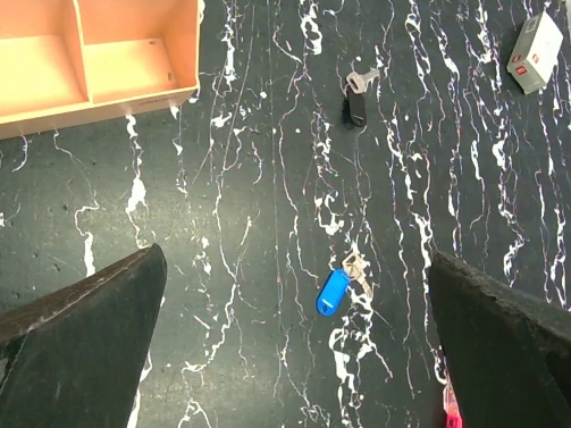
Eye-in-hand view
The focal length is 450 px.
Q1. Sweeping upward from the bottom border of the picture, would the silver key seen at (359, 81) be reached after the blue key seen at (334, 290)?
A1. yes

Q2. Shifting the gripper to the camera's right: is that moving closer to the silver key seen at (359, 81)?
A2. yes

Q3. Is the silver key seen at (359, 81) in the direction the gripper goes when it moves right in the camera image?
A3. yes

